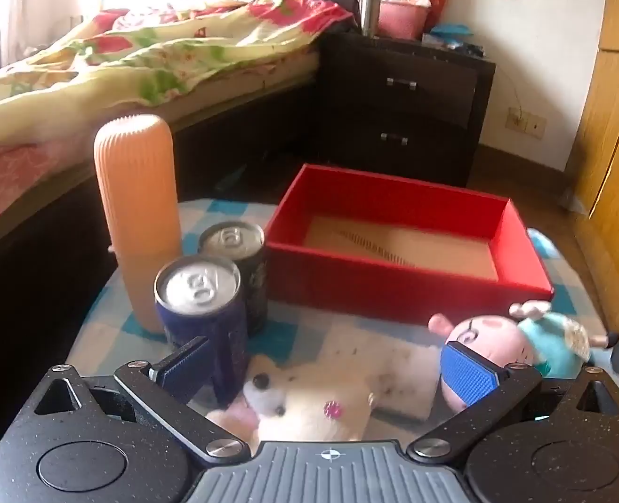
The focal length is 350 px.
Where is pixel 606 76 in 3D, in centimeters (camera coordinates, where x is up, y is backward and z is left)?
(64.2, -79.9, -103.8)

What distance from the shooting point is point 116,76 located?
407mm

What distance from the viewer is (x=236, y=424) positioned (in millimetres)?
189

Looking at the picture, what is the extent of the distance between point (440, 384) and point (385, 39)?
1022mm

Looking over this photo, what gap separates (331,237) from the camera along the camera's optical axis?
1.435ft

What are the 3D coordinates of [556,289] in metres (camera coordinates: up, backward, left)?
(-0.047, -0.369, -0.314)

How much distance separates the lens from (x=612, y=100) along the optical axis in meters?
0.767

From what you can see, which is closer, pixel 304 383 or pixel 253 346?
pixel 304 383

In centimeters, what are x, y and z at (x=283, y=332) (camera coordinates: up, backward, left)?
(-7.4, -31.4, 2.4)

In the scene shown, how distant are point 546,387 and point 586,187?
129.2cm

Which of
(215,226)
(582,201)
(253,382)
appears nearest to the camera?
(253,382)

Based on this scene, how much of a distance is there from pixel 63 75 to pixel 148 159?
50.0 centimetres

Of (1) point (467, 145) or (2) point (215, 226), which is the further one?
(1) point (467, 145)

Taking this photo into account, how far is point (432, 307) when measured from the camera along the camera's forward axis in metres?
0.307

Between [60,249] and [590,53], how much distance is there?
1712mm

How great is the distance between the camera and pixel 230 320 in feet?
0.649

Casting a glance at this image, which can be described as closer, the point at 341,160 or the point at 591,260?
the point at 591,260

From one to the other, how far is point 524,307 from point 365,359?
5.09 inches

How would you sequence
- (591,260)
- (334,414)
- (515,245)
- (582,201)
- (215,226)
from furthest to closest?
(582,201)
(591,260)
(515,245)
(215,226)
(334,414)

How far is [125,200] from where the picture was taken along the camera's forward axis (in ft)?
0.696

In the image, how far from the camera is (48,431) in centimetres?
5.4

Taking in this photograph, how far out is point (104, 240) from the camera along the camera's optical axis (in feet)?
1.603

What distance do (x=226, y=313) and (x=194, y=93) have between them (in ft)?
1.745
